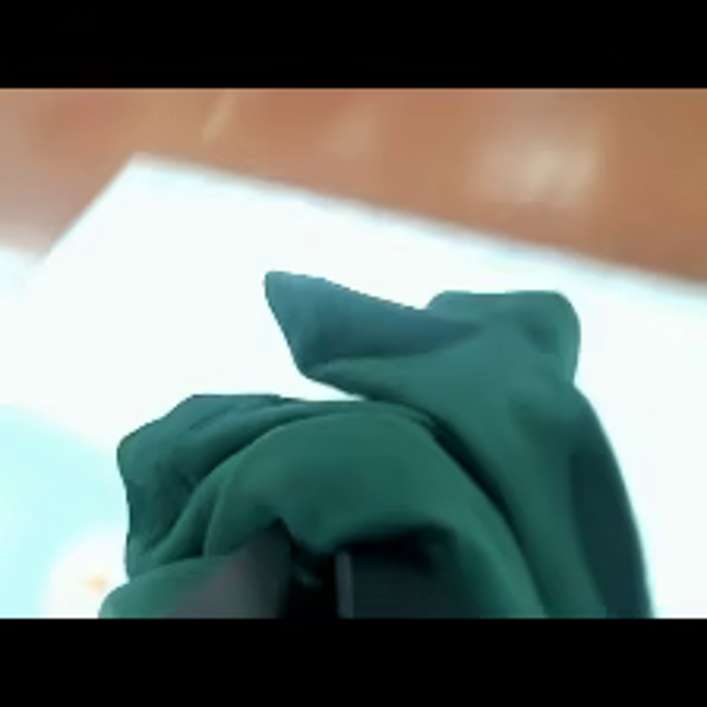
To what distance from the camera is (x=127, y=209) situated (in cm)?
90.7

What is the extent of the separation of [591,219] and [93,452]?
543 mm

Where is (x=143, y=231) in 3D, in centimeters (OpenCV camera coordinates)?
(-19.8, -19.5, 87.6)

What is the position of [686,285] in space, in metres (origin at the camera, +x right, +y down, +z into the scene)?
(0.335, -0.095, 0.641)

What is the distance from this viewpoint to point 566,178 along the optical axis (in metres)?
0.74

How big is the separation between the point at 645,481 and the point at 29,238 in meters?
0.77

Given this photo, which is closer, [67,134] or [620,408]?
[620,408]

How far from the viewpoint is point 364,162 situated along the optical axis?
0.83m

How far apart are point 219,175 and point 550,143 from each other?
38.7 cm

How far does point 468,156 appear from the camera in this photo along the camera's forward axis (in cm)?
79.2

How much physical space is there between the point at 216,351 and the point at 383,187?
10.41 inches

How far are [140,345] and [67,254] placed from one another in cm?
20.2

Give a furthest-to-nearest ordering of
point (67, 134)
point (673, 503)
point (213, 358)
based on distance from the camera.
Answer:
1. point (67, 134)
2. point (213, 358)
3. point (673, 503)

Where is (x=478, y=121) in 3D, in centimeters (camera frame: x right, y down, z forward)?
(19.3, -30.6, 81.6)

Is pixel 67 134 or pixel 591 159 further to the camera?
pixel 67 134

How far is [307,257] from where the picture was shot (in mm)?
780

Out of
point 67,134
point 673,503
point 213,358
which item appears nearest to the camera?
point 673,503

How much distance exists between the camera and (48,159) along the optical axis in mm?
1012

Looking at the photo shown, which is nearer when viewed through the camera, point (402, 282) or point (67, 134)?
point (402, 282)

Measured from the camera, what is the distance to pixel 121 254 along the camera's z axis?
86.6 centimetres

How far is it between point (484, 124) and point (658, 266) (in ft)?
0.88

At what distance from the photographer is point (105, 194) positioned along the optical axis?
936 millimetres

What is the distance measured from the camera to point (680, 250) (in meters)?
0.66
